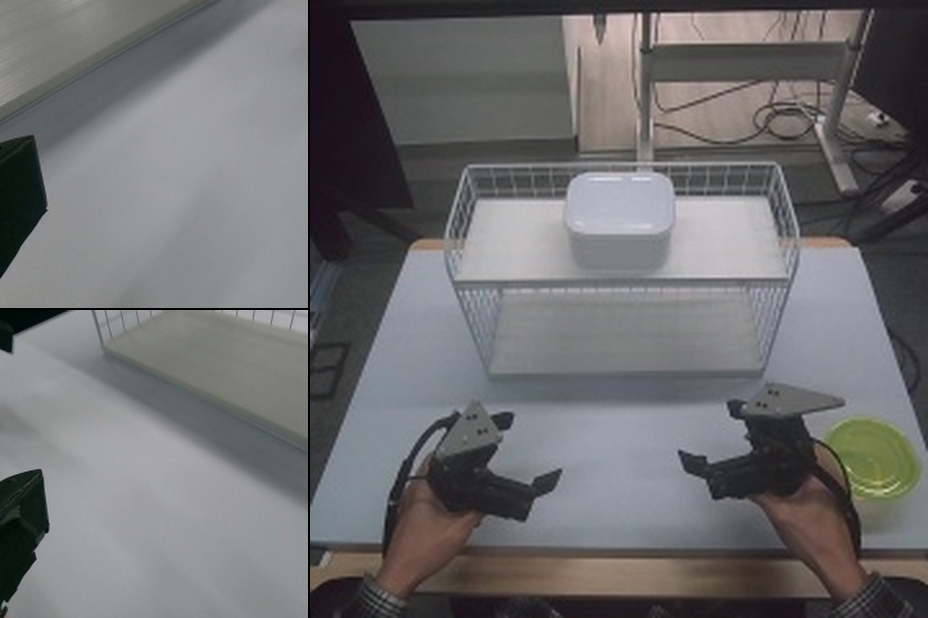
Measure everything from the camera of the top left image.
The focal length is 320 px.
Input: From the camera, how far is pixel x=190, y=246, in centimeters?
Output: Estimated at 17.0 centimeters.
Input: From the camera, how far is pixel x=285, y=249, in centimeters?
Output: Estimated at 16.8 centimeters.
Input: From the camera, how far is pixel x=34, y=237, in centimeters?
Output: Estimated at 17.3 centimeters.
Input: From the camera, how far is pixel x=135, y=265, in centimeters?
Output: Estimated at 16.3 centimeters.
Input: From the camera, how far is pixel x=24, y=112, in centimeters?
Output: Estimated at 22.9 centimeters.
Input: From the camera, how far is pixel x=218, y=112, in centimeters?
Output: Estimated at 23.2 centimeters.
